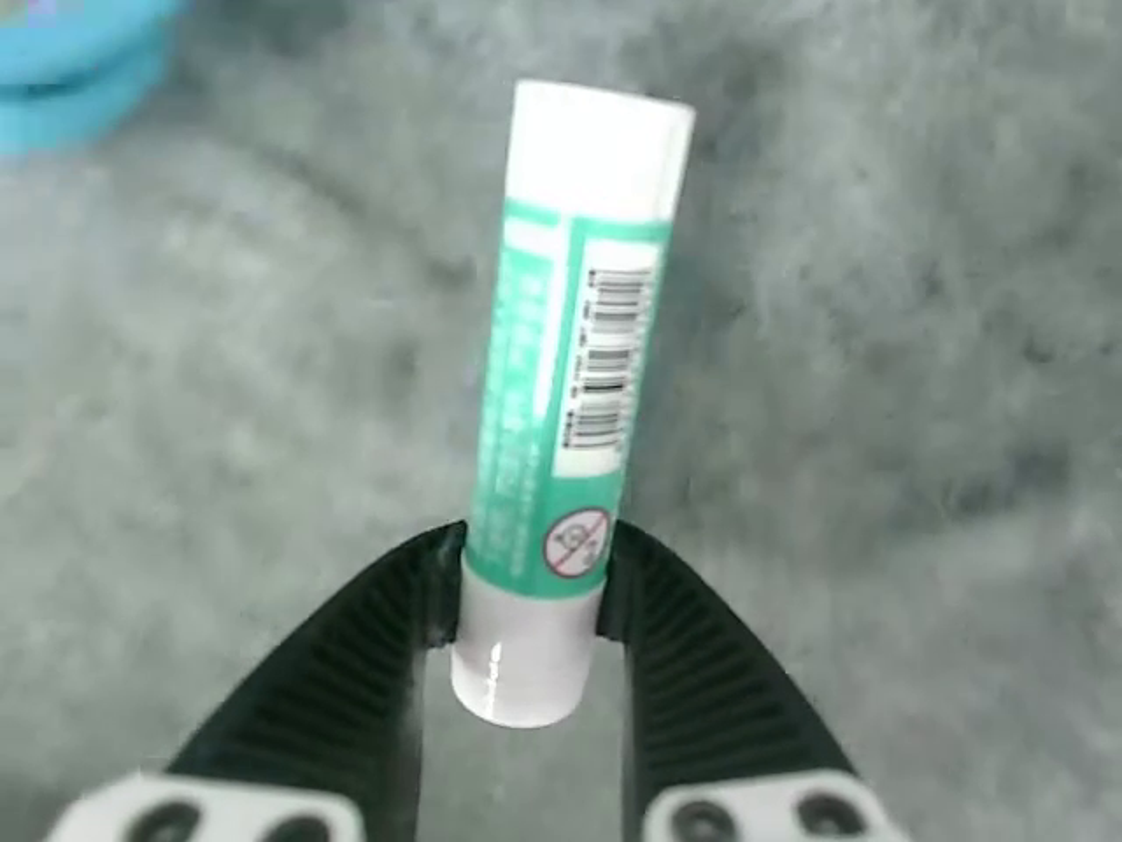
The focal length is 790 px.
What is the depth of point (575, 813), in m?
0.176
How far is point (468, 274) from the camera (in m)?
0.123
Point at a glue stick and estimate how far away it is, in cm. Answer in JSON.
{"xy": [593, 156], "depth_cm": 8.7}
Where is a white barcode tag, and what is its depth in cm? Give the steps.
Pixel: (617, 271)
Endpoints: (590, 475), (623, 242)
Apparent size = √((623 − 590)² + (475 − 242)²) = 235 px
Physical size ≈ 3.0 cm
Depth = focal length × physical size / apparent size = 790 × 3.0 / 235 = 10.1 cm
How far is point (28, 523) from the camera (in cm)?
14.6
